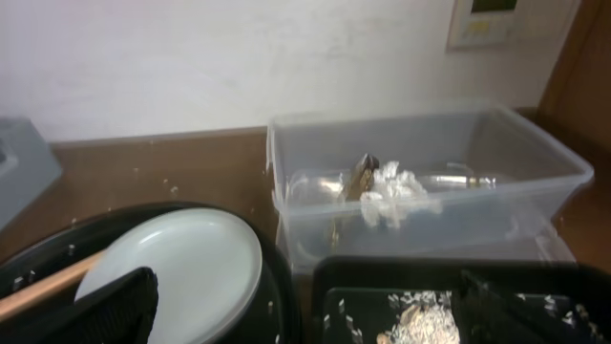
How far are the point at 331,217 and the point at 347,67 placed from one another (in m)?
0.403

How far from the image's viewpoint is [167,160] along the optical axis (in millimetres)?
557

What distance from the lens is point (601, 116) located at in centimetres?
55.1

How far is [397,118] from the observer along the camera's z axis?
17.46 inches

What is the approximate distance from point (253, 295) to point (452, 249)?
0.757ft

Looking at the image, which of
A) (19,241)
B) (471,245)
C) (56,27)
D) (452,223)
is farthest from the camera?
(56,27)

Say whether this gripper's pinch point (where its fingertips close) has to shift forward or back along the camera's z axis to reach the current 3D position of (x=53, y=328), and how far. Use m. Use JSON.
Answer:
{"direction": "back", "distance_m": 0.036}

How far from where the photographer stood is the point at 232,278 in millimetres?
334

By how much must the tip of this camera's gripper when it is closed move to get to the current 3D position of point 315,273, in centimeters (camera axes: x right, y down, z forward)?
(1.2, 6.2, 19.8)

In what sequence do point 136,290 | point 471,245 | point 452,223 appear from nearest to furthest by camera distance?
point 136,290
point 452,223
point 471,245

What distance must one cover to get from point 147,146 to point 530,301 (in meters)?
0.630

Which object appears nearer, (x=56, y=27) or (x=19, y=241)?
(x=19, y=241)

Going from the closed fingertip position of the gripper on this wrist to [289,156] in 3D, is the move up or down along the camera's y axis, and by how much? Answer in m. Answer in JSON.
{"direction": "up", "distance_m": 0.056}

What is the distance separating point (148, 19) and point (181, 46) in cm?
6.5

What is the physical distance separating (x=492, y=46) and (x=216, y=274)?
0.646m

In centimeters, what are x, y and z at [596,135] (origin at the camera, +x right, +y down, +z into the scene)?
(53.8, -6.5, 56.3)

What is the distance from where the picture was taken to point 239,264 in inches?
13.70

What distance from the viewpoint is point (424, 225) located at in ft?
1.057

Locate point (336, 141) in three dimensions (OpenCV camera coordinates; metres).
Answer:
(0.049, -0.042, 0.448)

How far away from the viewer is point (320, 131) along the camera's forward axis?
43.3 centimetres

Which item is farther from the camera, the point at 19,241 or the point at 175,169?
the point at 175,169

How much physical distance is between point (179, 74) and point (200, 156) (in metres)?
0.164

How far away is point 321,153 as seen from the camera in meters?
0.455

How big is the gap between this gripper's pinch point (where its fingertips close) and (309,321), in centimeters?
21.9

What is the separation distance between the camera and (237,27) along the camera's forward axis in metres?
0.546

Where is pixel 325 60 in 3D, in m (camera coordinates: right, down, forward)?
(0.043, -0.211, 0.593)

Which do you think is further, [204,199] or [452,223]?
[204,199]
